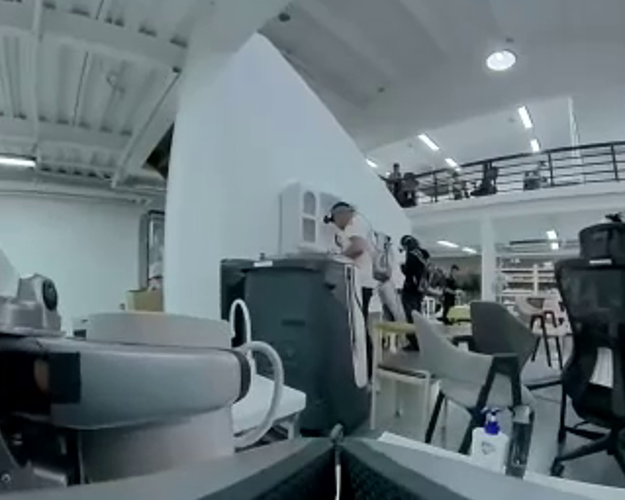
**distance from camera to the spot at x=433, y=336 in feet?**
Roughly 3.6 feet

**How far off is the spot at x=298, y=59 from whoever took this picture in feet?**
Roughly 20.0 feet

**For this image, determine the depth of the spot at x=208, y=44. (in feet)**
Roughly 5.6 feet

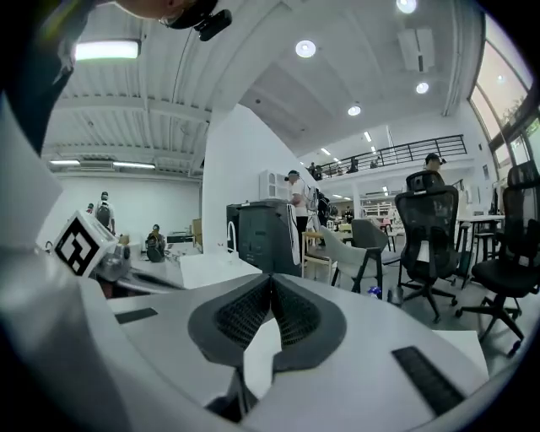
**distance from camera to the spot at x=337, y=183 in feet?**
Roughly 18.3 feet

**How far off is the spot at x=163, y=135 from whoever took this picture in feet?**
Roughly 6.6 feet

**For this image, determine the depth of the spot at x=314, y=114. (in feet)**
Roughly 16.6 feet

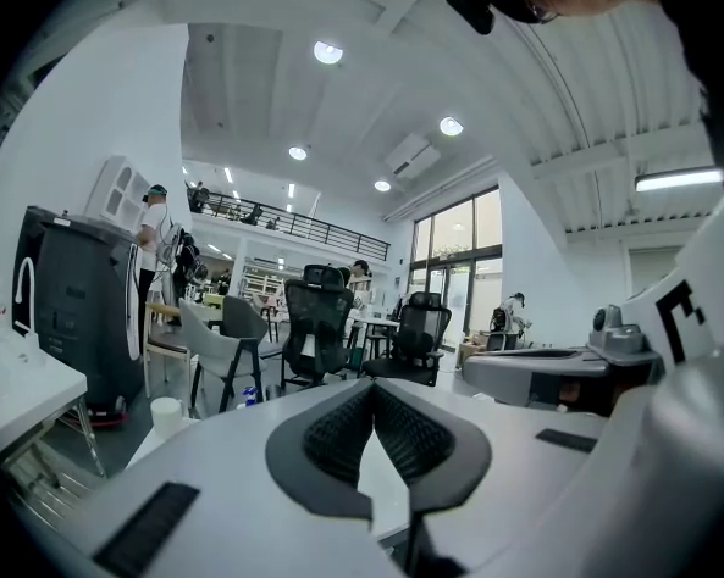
**distance from camera to the spot at x=396, y=335 in feet?**
Roughly 5.7 feet

**How far off is the spot at x=530, y=227 from whoever took this picture in feet?**
Roughly 8.7 feet

**For this image, determine the depth of the spot at x=466, y=195. (in feet)**
Roughly 14.7 feet

